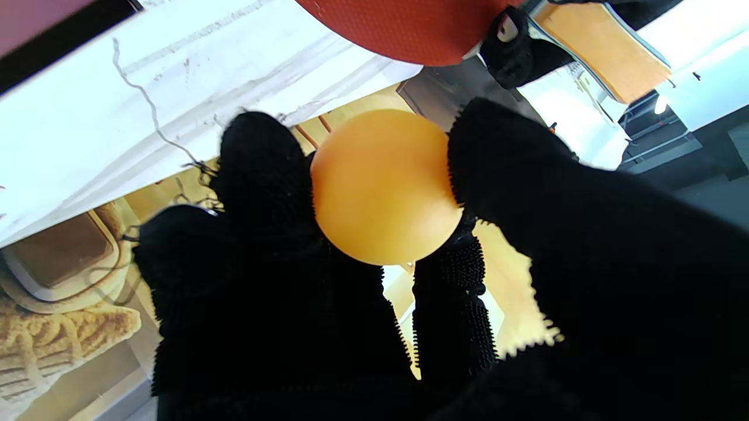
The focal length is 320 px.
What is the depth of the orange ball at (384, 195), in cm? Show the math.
Real span ≈ 4.6 cm
Edges: (368, 111), (398, 263)
Span in the image = √((398 − 368)² + (263 − 111)²) = 155 px
Depth = focal length × real span / span in the image = 320 × 4.6 / 155 = 9.5 cm
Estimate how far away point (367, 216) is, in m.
0.09
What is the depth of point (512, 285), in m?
0.72
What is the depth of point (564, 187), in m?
0.06
